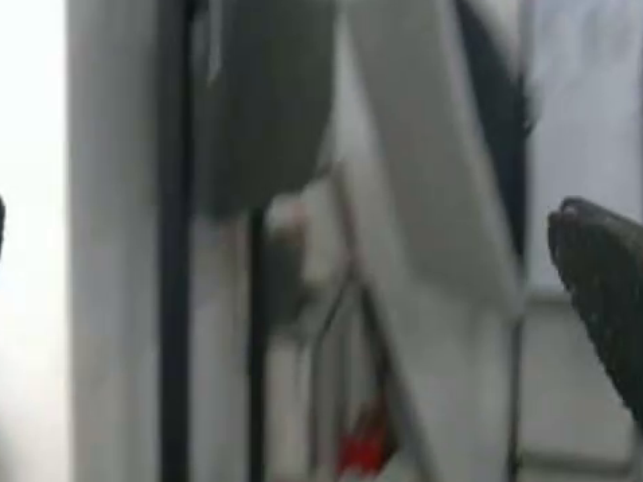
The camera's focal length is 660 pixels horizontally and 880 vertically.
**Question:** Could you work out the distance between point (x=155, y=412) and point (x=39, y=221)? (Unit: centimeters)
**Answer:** approx 32.3 cm

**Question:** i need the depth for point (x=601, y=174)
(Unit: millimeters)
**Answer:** 2444 mm.

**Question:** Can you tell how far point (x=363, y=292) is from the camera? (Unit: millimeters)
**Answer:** Its depth is about 2704 mm.

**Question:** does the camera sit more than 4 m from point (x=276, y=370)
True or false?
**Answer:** false

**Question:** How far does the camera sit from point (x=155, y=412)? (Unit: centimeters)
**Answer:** Close to 98.9 cm.

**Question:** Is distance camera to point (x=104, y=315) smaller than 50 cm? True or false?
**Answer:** false

